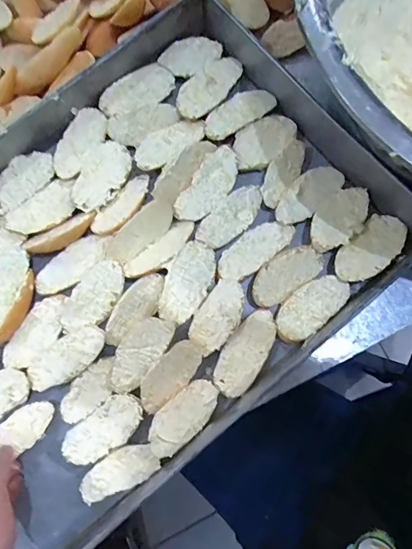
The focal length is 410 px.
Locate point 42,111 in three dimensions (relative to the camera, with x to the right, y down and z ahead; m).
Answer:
(-0.168, -0.167, 0.423)

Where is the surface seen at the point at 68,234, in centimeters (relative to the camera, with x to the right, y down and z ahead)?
(-14.3, -4.1, 42.8)

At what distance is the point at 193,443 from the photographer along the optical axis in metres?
0.40

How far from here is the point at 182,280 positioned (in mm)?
423

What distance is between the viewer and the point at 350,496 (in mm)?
483

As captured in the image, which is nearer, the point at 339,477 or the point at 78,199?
the point at 78,199

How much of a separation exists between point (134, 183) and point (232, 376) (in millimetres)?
231

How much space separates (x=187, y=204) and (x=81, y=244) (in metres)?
0.12

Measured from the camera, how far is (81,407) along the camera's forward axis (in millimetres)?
407

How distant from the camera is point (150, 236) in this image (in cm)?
44.2

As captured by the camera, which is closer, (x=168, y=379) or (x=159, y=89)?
(x=168, y=379)

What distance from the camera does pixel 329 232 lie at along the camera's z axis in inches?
16.98

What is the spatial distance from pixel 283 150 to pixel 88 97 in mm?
221

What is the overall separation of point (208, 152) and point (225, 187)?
43 mm

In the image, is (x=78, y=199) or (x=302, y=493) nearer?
(x=78, y=199)

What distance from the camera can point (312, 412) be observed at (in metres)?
0.52

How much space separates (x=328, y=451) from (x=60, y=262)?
15.26 inches

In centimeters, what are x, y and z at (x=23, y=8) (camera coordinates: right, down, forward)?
(-19.7, -28.8, 44.8)

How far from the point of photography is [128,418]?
15.85 inches

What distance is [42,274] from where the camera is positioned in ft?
1.42

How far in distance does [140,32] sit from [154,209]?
18.7 cm
